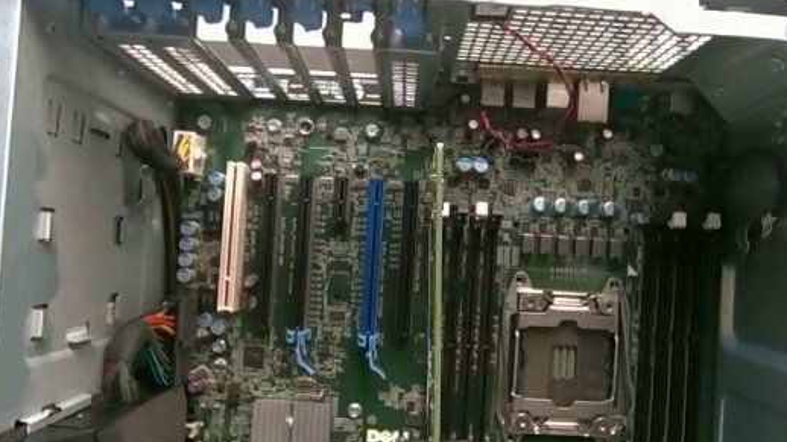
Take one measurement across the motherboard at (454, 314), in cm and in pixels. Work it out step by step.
Actual size ~ 30.4 cm
Edges: (198, 315), (715, 314)
Size in the image = sqrt((715 - 198)**2 + (315 - 314)**2) = 517 px
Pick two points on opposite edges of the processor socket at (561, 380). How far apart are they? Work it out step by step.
Actual size ~ 8.3 cm
Edges: (560, 435), (565, 292)
Size in the image = sqrt((565 - 560)**2 + (435 - 292)**2) = 143 px
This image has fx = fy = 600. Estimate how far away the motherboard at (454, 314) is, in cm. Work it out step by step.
Distance from the camera = focal length * actual size / size in the image = 600 * 30.4 / 517 = 35.3 cm
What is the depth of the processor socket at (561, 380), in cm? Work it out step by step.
Distance from the camera = focal length * actual size / size in the image = 600 * 8.3 / 143 = 34.8 cm
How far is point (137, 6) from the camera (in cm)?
24.0
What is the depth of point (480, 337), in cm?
35.1
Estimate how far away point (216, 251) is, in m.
0.35
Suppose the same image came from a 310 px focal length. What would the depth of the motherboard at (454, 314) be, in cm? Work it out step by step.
Distance from the camera = focal length * actual size / size in the image = 310 * 30.4 / 517 = 18.2 cm
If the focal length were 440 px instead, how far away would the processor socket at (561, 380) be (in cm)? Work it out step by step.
Distance from the camera = focal length * actual size / size in the image = 440 * 8.3 / 143 = 25.5 cm
